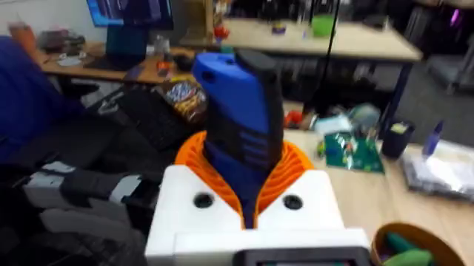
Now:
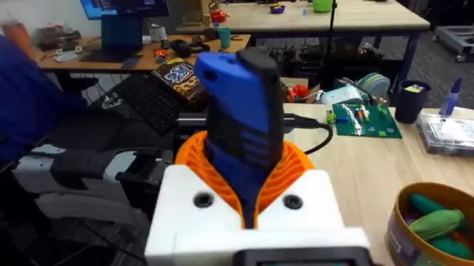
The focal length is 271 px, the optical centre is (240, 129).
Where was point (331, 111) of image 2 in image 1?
[322, 141]
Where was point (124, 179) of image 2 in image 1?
[130, 203]
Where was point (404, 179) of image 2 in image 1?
[384, 215]
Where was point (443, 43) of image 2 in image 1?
[433, 76]
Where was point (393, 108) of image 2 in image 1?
[380, 143]
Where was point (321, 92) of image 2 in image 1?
[315, 119]
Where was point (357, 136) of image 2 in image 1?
[344, 169]
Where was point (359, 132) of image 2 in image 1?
[346, 165]
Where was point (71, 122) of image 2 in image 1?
[68, 125]
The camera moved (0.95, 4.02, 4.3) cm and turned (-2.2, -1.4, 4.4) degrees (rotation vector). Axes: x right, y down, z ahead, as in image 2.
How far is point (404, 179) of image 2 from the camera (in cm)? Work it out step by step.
Match in image 1: (384, 215)
Lens distortion: small
Corrected for the turn = (384, 215) rotated by (2.2, 1.4, -4.4) degrees = (397, 193)
Disparity in y = 193 - 179 = 14 px
Pixels from centre = 193 - 129 = 64 px
Depth = (focal length × move down - pixels from centre × move ahead) / disparity = (271 × 4.02 - 64 × 4.3) / 14 = (1089.42 - 275.2) / 14 = 814.22 / 14 = 58.2 cm
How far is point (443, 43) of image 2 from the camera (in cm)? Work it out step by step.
Match in image 1: (433, 76)
Lens distortion: small
Corrected for the turn = (433, 76) rotated by (2.2, 1.4, -4.4) degrees = (440, 49)
Disparity in y = 49 - 43 = 6 px, too small to triangulate
Estimated depth ≈ 366.2 cm
